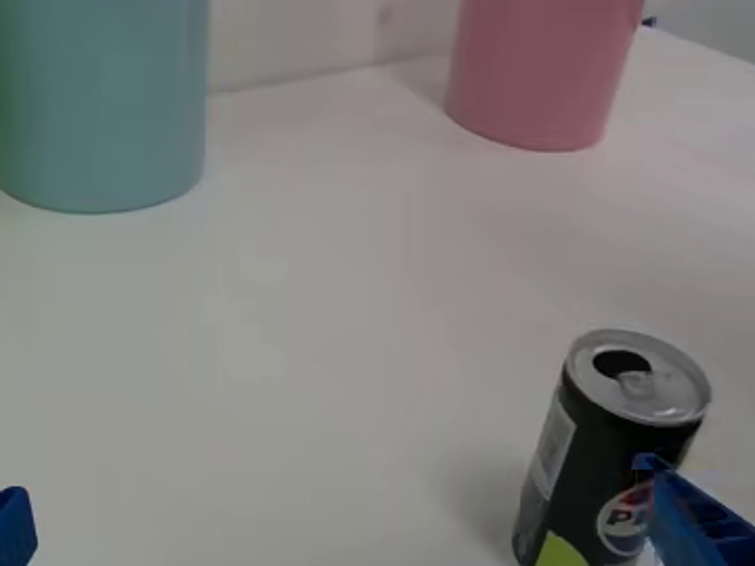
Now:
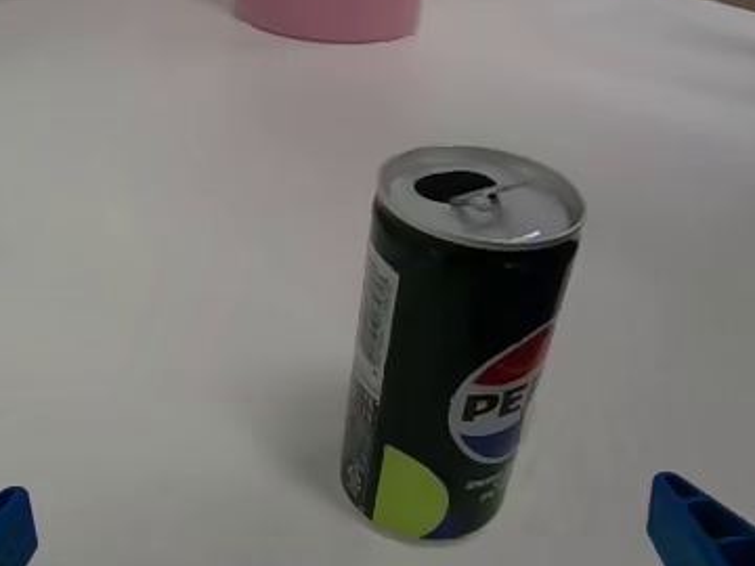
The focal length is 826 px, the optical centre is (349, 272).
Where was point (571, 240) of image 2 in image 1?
[697, 420]
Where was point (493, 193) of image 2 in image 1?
[648, 375]
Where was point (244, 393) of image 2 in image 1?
[444, 466]
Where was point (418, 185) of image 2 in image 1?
[596, 360]
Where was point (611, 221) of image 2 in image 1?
[754, 353]
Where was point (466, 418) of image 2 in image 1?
[609, 523]
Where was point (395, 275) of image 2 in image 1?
[573, 424]
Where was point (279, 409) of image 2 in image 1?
[469, 483]
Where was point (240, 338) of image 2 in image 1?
[442, 421]
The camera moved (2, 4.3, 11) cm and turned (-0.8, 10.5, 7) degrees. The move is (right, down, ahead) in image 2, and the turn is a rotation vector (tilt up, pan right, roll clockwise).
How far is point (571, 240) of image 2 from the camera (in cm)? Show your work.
In image 1: (697, 420)
Lens distortion: small
With the camera's turn undone = (697, 420) rotated by (0.8, -10.5, -7) degrees = (543, 368)
Disparity in y = 368 - 240 = 128 px
Pixels from centre = 368 - 272 = 96 px
Depth = (focal length * move down - pixels from centre * move ahead) / disparity = (826 * 4.3 - 96 * 11) / 128 = (3551.8 - 1056) / 128 = 2495.8 / 128 = 19.5 cm
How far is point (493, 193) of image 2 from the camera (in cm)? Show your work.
In image 1: (648, 375)
Lens distortion: small
With the camera's turn undone = (648, 375) rotated by (0.8, -10.5, -7) degrees = (495, 332)
Disparity in y = 332 - 193 = 139 px
Pixels from centre = 332 - 272 = 60 px
Depth = (focal length * move down - pixels from centre * move ahead) / disparity = (826 * 4.3 - 60 * 11) / 139 = (3551.8 - 660) / 139 = 2891.8 / 139 = 20.8 cm
